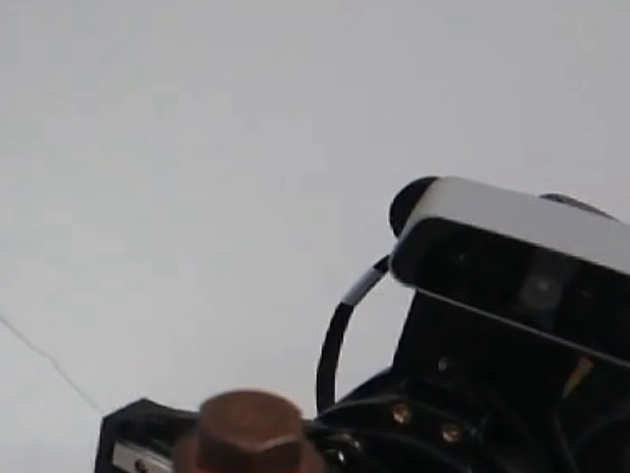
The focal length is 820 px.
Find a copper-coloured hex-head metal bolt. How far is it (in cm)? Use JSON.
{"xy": [249, 458], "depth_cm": 9.9}
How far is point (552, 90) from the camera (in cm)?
59.2
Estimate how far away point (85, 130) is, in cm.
70.8
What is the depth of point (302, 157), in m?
0.665
